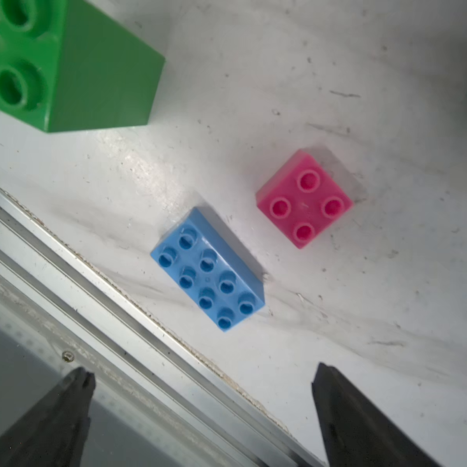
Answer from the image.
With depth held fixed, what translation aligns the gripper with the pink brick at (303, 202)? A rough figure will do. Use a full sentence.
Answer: Pointing the fingers straight at the pink brick at (303, 202) calls for a shift of 2in right and 2in up.
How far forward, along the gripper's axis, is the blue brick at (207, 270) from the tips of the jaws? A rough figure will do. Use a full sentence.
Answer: The approach depth from the fingertips to the blue brick at (207, 270) is about 2in.
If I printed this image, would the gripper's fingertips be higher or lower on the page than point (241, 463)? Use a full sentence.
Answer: The gripper's fingertips are higher in the image.
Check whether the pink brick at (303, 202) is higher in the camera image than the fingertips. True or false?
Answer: True.
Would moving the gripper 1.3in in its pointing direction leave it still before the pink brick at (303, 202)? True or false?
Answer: true
